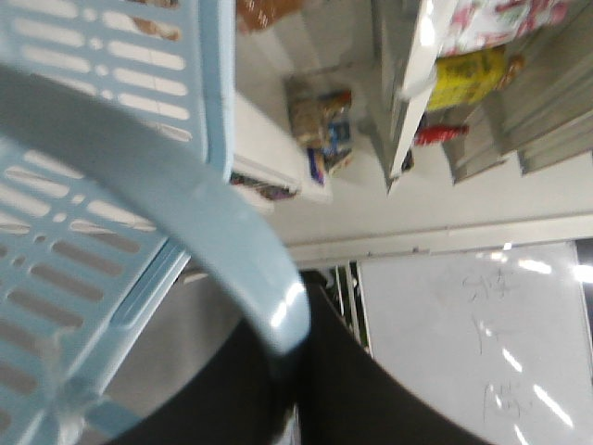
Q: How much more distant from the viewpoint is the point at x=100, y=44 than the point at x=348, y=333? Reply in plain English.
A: Relative to the point at x=348, y=333, the point at x=100, y=44 is further back by 16.3 cm.
